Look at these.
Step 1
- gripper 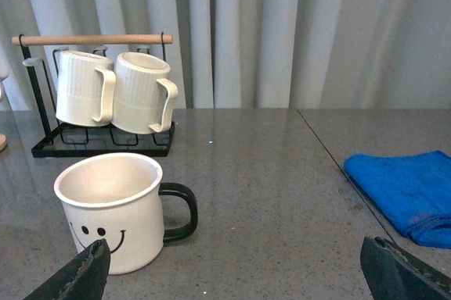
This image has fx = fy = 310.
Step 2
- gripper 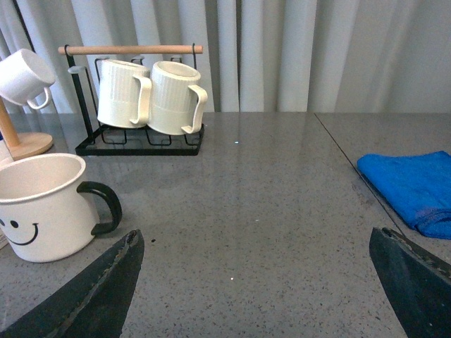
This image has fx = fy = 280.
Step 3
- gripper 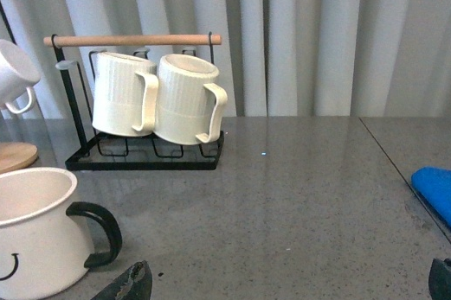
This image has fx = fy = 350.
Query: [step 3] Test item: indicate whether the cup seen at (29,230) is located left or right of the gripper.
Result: left
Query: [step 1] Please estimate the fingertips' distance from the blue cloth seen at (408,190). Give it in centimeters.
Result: 36.7
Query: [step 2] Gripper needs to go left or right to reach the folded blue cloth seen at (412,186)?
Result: right
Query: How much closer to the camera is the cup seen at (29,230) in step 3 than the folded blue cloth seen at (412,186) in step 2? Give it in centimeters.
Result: 11.5
